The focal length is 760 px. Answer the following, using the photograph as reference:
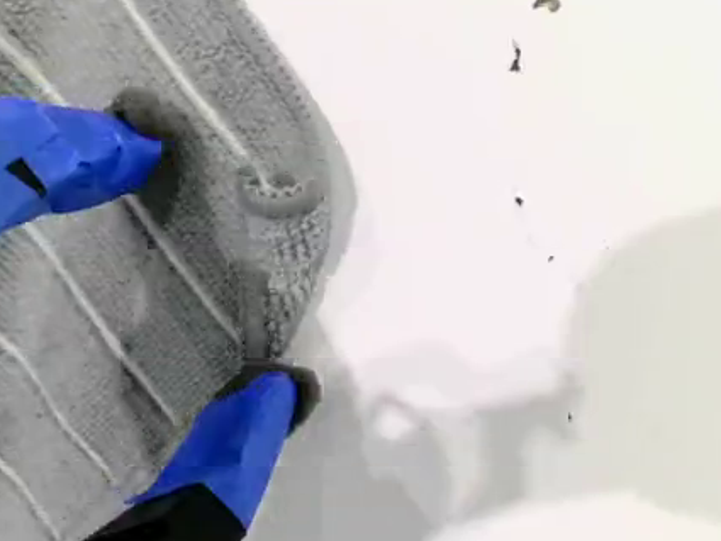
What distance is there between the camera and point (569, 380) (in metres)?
0.131

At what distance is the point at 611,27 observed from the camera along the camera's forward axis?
117 millimetres

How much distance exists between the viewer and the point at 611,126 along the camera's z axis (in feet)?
0.393

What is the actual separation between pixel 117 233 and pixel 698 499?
0.398 feet

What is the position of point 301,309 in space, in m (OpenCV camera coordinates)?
(-0.011, 0.008, 0.147)

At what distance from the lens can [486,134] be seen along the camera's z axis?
0.417ft

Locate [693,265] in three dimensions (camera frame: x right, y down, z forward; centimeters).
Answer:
(5.1, -0.1, 11.9)

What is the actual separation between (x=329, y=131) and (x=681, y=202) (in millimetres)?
59

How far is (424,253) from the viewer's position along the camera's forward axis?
0.136 meters

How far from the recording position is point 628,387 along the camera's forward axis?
12.6cm

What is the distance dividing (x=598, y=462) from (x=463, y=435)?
0.024 meters

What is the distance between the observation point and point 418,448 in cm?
14.6

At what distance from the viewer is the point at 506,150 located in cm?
12.6

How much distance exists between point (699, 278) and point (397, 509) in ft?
0.234

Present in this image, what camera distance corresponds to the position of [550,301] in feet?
0.424

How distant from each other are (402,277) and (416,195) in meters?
0.015

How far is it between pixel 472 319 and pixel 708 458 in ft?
0.143

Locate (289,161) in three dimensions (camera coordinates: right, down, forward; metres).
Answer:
(-0.013, -0.020, 0.140)
